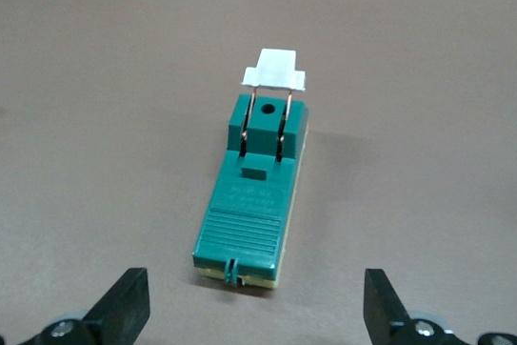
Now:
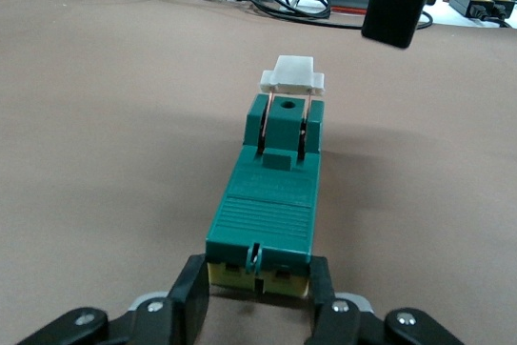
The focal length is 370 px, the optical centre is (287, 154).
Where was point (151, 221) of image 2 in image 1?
[154, 213]
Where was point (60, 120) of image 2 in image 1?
[69, 96]
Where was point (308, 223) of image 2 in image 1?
[275, 238]
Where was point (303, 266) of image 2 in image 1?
[270, 276]
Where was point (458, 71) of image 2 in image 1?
[474, 11]
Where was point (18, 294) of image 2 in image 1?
[57, 281]
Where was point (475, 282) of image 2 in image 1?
[421, 278]
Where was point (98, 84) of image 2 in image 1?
[100, 47]
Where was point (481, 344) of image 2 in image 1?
hidden
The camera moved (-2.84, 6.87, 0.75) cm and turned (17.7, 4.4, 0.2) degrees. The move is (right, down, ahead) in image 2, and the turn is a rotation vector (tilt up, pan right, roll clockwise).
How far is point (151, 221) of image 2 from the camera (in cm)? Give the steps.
Same point in image 1: (154, 213)
Lens distortion: small
With the camera's turn undone = (154, 213) rotated by (-17.7, -4.4, -0.2) degrees = (105, 346)
Parallax in y = 346 - 221 = 125 px
Pixels from centre = 346 - 154 = 192 px
Depth = (focal length · move down - pixels from centre · move ahead) / parallax = (370 · 6.87 - 192 · 0.75) / 125 = (2541.9 - 144) / 125 = 2397.9 / 125 = 19.2 cm
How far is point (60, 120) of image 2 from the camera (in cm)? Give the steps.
Same point in image 1: (69, 96)
Lens distortion: small
With the camera's turn undone = (69, 96) rotated by (-17.7, -4.4, -0.2) degrees = (29, 212)
Parallax in y = 212 - 120 = 92 px
Pixels from centre = 212 - 154 = 58 px
Depth = (focal length · move down - pixels from centre · move ahead) / parallax = (370 · 6.87 - 58 · 0.75) / 92 = (2541.9 - 43.5) / 92 = 2498.4 / 92 = 27.2 cm
